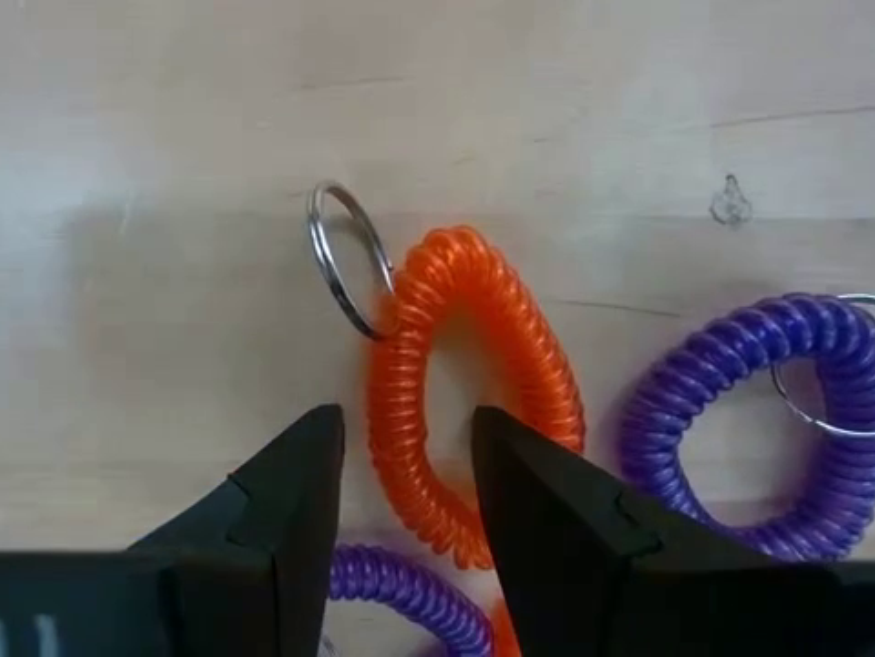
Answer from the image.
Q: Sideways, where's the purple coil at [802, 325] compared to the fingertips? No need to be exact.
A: Right: 0.06m.
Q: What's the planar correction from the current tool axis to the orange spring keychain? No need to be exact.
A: Right: 0.00m; up: 0.03m.
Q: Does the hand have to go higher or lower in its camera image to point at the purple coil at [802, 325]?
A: Up.
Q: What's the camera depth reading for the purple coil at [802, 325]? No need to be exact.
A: 0.09m.
